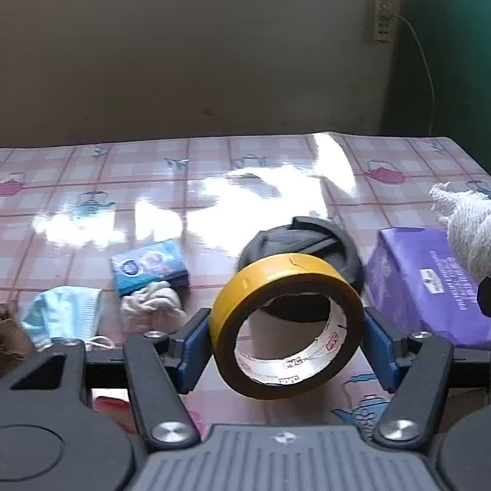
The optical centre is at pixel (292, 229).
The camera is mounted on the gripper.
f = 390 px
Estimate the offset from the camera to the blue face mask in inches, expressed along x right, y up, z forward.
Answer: (-7.7, -2.8, 11.4)
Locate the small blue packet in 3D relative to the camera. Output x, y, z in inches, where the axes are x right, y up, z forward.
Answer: (-4.8, -1.3, 13.8)
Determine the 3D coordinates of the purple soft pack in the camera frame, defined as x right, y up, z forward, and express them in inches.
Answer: (4.1, -1.7, 11.7)
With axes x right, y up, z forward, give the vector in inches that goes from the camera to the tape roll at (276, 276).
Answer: (-0.1, -0.6, 4.6)
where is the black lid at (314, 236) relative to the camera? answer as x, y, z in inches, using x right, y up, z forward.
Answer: (0.7, -0.2, 10.2)
